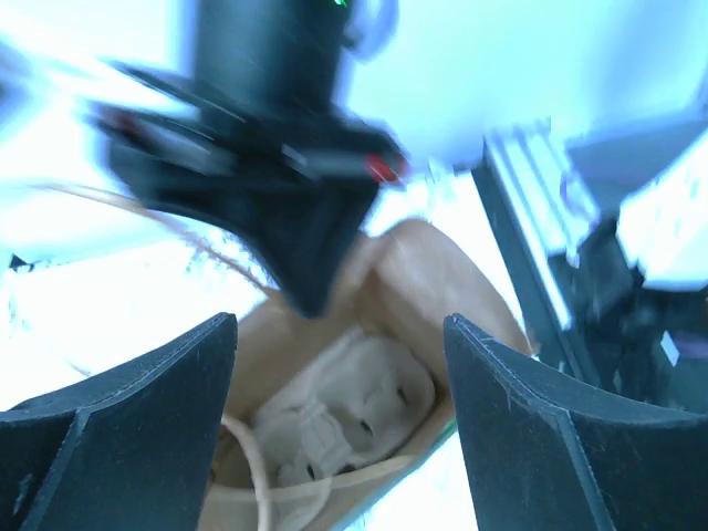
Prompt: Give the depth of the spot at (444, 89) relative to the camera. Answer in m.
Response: 0.54 m

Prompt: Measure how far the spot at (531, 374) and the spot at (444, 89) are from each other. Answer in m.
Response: 0.52 m

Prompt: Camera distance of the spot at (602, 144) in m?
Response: 0.58 m

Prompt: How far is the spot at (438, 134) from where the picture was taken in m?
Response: 0.59 m

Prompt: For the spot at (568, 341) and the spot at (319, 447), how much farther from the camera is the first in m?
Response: 0.07 m

